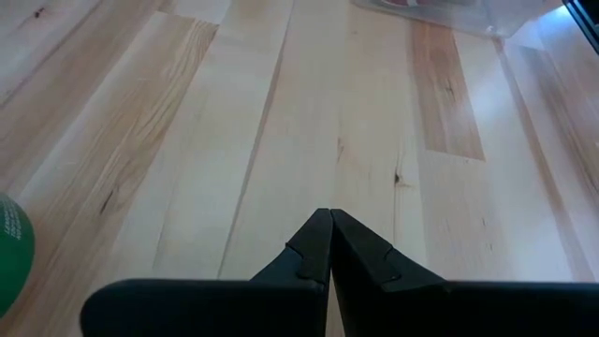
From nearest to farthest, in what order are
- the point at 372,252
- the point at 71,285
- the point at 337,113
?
the point at 372,252, the point at 71,285, the point at 337,113

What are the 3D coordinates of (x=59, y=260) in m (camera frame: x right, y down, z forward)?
(-0.093, 0.034, 0.115)

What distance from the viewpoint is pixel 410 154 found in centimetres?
17.2

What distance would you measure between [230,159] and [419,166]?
0.337 feet

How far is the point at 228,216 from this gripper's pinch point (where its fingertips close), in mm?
50

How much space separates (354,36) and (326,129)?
98 millimetres

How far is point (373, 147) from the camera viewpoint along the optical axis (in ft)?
0.560

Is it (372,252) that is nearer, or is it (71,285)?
(372,252)

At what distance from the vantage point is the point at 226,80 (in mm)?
180

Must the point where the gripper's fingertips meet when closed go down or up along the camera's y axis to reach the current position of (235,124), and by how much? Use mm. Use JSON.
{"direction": "up", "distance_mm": 45}

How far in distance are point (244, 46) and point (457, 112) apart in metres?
0.147

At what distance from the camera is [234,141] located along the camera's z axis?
15.7 cm

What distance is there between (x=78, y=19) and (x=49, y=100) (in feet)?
0.228

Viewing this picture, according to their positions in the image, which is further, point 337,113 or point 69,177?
point 337,113

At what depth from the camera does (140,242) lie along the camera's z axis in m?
0.123

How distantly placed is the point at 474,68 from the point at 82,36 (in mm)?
268

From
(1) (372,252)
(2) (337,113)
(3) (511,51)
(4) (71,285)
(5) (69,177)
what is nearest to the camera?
(1) (372,252)

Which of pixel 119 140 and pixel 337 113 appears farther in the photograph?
pixel 337 113

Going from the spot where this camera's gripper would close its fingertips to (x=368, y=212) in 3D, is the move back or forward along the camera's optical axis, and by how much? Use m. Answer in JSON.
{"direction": "forward", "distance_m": 0.038}

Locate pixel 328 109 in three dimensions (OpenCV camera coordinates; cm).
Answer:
(1.6, -3.7, 18.1)

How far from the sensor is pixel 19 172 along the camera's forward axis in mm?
130

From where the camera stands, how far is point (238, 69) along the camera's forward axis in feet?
0.611

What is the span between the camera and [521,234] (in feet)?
0.510

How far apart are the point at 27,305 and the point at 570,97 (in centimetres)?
34.2

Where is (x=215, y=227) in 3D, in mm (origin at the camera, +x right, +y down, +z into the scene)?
(-38, 25, 132)

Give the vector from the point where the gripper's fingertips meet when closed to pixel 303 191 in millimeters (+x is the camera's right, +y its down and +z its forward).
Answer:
(-9, -9, 39)

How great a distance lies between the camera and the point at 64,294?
10.9 centimetres
